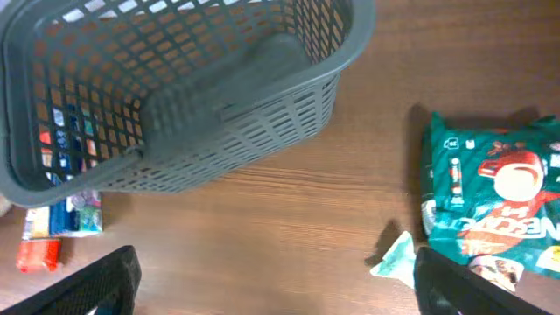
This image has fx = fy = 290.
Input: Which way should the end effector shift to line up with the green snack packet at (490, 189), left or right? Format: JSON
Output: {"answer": "right"}
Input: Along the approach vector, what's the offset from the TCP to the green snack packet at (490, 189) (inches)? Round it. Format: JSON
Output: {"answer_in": 10}
